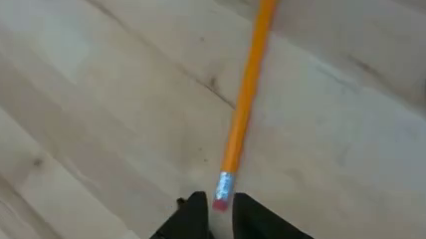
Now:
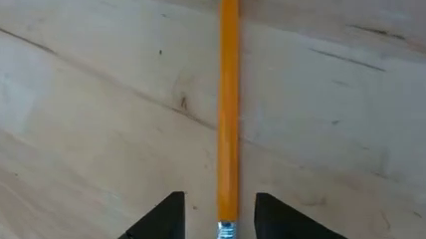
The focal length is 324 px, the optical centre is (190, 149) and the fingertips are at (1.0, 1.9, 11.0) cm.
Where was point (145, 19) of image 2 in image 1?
[196, 10]
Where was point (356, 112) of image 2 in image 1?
[335, 117]
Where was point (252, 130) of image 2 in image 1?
[260, 114]
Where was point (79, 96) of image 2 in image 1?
[129, 58]
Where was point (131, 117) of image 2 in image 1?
[170, 84]
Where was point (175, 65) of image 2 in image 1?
[212, 52]
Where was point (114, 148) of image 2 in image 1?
[151, 106]
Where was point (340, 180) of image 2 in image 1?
[314, 163]
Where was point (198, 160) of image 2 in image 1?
[215, 128]
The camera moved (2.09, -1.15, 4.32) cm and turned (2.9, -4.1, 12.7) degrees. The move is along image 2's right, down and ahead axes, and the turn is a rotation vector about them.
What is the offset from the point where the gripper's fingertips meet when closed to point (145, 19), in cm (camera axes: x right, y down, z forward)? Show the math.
Same point in image 1: (196, 10)
Lens distortion: small
With the camera's turn undone = (196, 10) rotated by (-2.9, 4.1, -12.7) degrees = (190, 28)
Parallax in x = 190 − 145 = 45 px
Pixels from centre = 190 − 190 = 0 px
Depth = (focal length × move right − pixels from centre × move ahead) ÷ parallax = (324 × 2.09 − 0 × 4.32) ÷ 45 = (677.16 − 0) ÷ 45 = 677.16 ÷ 45 = 15.0 cm
Right of the camera = (x − centre x) × depth ÷ focal length = (145 − 190) × 15.0 ÷ 324 = -2.1 cm
Down from the camera = (y − centre y) × depth ÷ focal length = (19 − 149) × 15.0 ÷ 324 = -6.0 cm
Offset = (right, down, depth) − fingertips = (-2.1, -6.0, 15.0) − (1.0, 1.9, 11.0) = (-3.1, -7.9, 4.0) cm
If I closed now, would that point be between the fingertips? no
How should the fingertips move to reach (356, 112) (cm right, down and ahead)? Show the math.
Same point in image 1: (335, 117)
Lens distortion: small
With the camera's turn undone = (335, 117) rotated by (-2.9, 4.1, -12.7) degrees = (353, 98)
Parallax in y = 98 − 112 = -14 px
Pixels from centre = 98 − 149 = -51 px
Depth = (focal length × move down − pixels from centre × move ahead) ÷ parallax = (324 × (-1.15) − (-51) × 4.32) ÷ (-14) = (-372.6 − (-220.32)) ÷ (-14) = -152.28 ÷ (-14) = 10.9 cm
Right of the camera = (x − centre x) × depth ÷ focal length = (356 − 190) × 10.9 ÷ 324 = 5.6 cm
Down from the camera = (y − centre y) × depth ÷ focal length = (112 − 149) × 10.9 ÷ 324 = -1.2 cm
Offset = (right, down, depth) − fingertips = (5.6, -1.2, 10.9) − (1.0, 1.9, 11.0) = (4.6, -3.1, -0.1) cm
If I closed now, would that point be between the fingertips? no
